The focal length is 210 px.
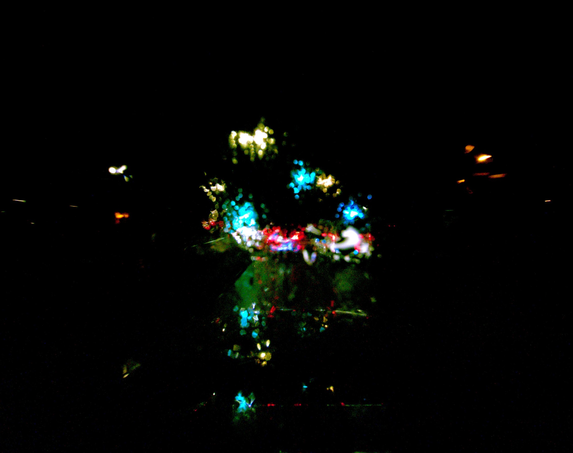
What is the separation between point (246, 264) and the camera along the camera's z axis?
8.95m

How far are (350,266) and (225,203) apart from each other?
27300 millimetres

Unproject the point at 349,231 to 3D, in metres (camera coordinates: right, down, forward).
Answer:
(2.35, 0.22, 8.53)

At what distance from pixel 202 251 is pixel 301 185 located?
8.82m

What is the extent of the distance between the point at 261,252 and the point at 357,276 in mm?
4469

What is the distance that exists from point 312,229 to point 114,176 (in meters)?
40.4

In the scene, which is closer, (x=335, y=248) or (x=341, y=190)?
(x=335, y=248)

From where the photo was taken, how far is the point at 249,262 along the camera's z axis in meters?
9.59

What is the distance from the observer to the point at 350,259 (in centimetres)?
838

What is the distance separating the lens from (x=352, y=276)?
8248mm

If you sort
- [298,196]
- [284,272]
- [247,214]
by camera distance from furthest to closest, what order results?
[298,196] > [247,214] > [284,272]

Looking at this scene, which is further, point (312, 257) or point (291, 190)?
point (291, 190)

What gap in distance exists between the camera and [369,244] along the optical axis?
8519 millimetres

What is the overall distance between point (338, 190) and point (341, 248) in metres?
9.60

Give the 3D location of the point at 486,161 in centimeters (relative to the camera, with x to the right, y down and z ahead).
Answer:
(1233, -395, 1353)

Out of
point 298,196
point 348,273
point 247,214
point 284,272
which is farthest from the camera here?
point 298,196

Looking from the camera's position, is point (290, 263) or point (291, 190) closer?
point (290, 263)

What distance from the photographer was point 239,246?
724 inches

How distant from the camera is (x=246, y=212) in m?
16.0

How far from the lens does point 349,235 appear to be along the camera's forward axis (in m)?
8.42

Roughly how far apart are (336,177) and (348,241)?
387 inches

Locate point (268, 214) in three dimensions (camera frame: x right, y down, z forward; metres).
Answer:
(-7.21, -3.55, 69.07)

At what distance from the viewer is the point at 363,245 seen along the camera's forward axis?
8.49 metres
